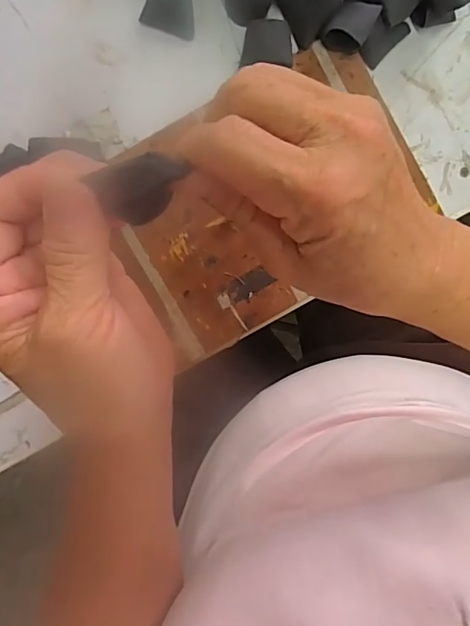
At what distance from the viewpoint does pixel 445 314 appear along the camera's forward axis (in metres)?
0.187

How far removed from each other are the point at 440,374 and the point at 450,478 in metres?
0.139

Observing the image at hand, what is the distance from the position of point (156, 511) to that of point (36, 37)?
376 millimetres

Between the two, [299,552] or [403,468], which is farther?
[403,468]

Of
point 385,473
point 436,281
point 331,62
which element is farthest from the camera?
point 331,62

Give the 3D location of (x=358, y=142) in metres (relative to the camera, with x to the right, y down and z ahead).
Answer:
(0.039, -0.053, 0.140)

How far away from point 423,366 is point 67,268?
1.034 feet

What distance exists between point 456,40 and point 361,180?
324mm

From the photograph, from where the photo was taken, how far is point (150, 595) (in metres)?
0.258

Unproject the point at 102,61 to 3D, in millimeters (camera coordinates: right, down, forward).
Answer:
(-110, -209, 378)

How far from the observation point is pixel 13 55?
1.257 ft

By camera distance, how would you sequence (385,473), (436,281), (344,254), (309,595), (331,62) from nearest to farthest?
(344,254) → (436,281) → (309,595) → (385,473) → (331,62)

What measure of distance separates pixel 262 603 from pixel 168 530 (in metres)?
0.068

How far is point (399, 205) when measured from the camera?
6.20 inches

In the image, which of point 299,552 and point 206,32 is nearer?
point 299,552

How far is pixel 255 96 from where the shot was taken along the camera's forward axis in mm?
146

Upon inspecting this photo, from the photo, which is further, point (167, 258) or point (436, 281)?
point (167, 258)

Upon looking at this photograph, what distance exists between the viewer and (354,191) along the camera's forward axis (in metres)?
0.137

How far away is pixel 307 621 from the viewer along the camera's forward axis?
20.1cm

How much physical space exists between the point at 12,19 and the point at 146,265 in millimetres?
233

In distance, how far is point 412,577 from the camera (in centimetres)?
20.0

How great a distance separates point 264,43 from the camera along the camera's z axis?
1.146ft

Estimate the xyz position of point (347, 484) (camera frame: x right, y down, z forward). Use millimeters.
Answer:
(63, 94, 267)
